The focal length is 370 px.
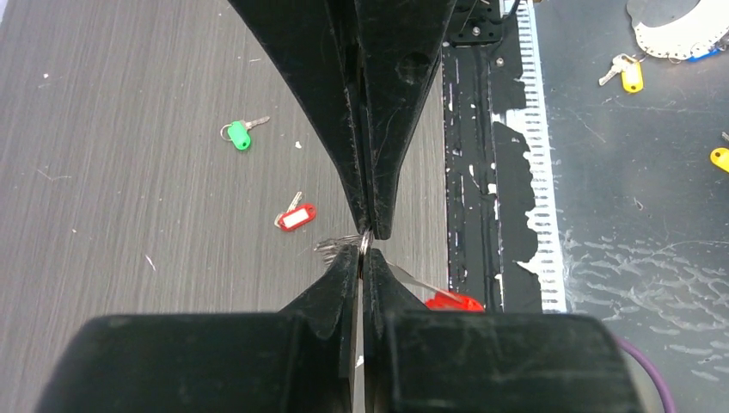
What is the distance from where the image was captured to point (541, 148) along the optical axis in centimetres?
45.8

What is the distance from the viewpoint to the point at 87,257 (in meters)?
0.480

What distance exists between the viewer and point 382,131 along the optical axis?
0.349 feet

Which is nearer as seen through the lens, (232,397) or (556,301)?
(232,397)

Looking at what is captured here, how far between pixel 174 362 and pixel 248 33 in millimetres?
603

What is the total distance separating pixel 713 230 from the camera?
0.415m

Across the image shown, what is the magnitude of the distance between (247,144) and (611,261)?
465 millimetres

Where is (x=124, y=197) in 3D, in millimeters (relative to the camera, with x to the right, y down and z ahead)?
(-324, -15, 497)

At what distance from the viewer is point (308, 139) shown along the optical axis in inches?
19.45

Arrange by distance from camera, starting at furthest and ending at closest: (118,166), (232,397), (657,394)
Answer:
(118,166)
(657,394)
(232,397)

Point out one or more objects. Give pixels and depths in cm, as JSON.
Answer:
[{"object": "green key", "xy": [241, 135], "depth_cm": 49.5}, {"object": "bench", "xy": [129, 129], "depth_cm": 52.4}]

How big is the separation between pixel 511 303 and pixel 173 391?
0.435m

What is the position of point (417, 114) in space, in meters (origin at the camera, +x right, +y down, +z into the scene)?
(0.015, -0.026, 0.103)

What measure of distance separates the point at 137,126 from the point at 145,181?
0.086 m

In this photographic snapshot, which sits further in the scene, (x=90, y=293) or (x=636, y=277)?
(x=90, y=293)

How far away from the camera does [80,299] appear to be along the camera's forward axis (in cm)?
46.7

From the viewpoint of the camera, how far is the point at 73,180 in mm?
512

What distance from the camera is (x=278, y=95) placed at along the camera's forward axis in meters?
0.515
